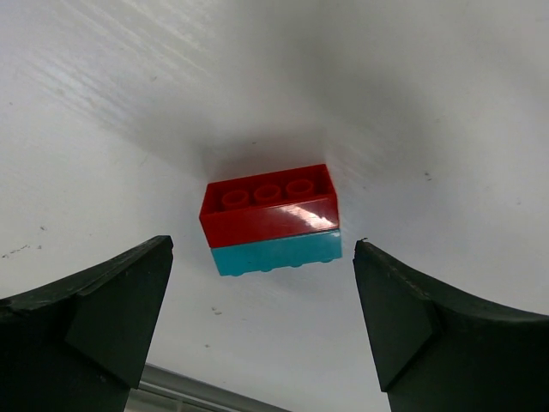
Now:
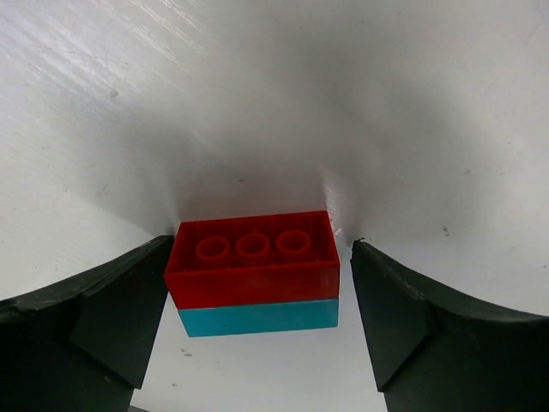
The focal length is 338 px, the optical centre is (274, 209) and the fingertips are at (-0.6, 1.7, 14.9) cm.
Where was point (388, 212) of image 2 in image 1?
[376, 161]
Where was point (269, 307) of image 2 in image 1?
[283, 240]
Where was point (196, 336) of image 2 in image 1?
[227, 274]
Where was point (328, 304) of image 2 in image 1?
[333, 235]
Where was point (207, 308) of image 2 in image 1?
[234, 246]
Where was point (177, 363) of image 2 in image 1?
[209, 322]
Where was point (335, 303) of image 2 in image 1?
[338, 233]
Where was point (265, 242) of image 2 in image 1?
[277, 189]
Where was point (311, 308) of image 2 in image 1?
[319, 240]
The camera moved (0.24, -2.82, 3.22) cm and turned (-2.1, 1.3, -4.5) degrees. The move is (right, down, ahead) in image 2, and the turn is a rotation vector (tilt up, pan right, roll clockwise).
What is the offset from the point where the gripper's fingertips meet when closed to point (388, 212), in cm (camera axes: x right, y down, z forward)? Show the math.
In image 1: (376, 161)
Lens distortion: small
Corrected for the turn = (376, 161) rotated by (2.1, -1.3, 4.5) degrees = (372, 157)
Shift in y = 157 - 212 = -55 px
Pixels from centre = 157 - 209 = -52 px
Depth = (focal length × move down - pixels from centre × move ahead) / shift = (338 × (-2.82) - (-52) × 3.22) / (-55) = (-953.16 - (-167.44)) / (-55) = -785.72 / (-55) = 14.3 cm
Right of the camera = (x - centre x) × depth / focal length = (388 - 274) × 14.3 / 338 = 4.8 cm
Down from the camera = (y - centre y) × depth / focal length = (212 - 209) × 14.3 / 338 = 0.1 cm
Offset = (right, down, depth) - fingertips = (4.8, 0.1, 14.3) - (-0.6, 1.7, 14.9) = (5.4, -1.6, -0.6) cm
Between the fingers? no
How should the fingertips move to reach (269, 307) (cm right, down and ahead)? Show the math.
In image 1: (283, 240)
Lens distortion: small
Corrected for the turn = (283, 240) rotated by (2.1, -1.3, 4.5) degrees = (273, 228)
Shift in y = 228 - 307 = -79 px
Pixels from centre = 228 - 209 = 19 px
Depth = (focal length × move down - pixels from centre × move ahead) / shift = (338 × (-2.82) - 19 × 3.22) / (-79) = (-953.16 - 61.18) / (-79) = -1014.34 / (-79) = 12.8 cm
Right of the camera = (x - centre x) × depth / focal length = (269 - 274) × 12.8 / 338 = -0.2 cm
Down from the camera = (y - centre y) × depth / focal length = (307 - 209) × 12.8 / 338 = 3.7 cm
Offset = (right, down, depth) - fingertips = (-0.2, 3.7, 12.8) - (-0.6, 1.7, 14.9) = (0.4, 2.0, -2.1) cm
Between the fingers? maybe
